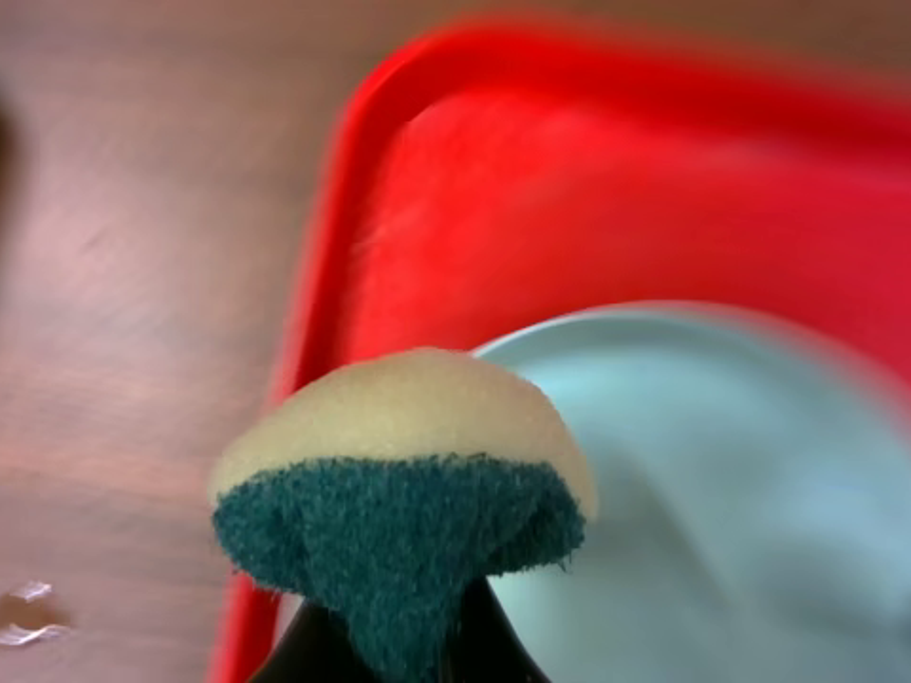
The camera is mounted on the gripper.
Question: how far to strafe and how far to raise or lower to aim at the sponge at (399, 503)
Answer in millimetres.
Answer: 0 right, then 27 up

